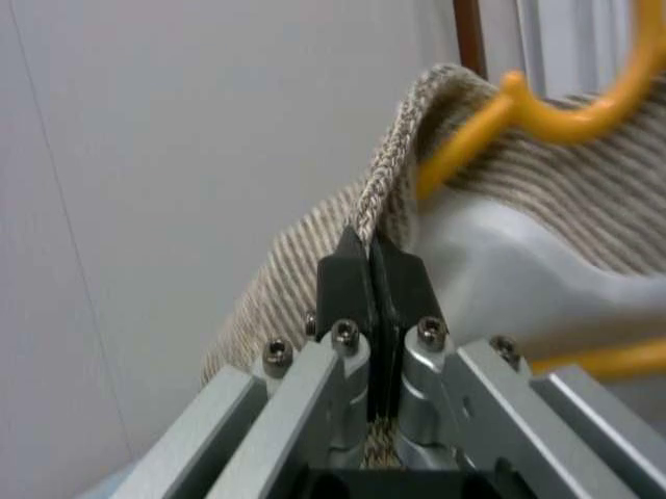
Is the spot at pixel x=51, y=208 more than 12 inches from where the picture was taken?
Yes
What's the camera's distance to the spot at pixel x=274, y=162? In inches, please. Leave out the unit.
24.6
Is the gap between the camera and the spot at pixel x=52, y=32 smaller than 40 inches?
Yes
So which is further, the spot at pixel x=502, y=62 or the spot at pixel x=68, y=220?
spot at pixel x=502, y=62
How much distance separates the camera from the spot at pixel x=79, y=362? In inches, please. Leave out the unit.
18.7
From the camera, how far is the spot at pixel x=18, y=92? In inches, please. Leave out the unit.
17.2
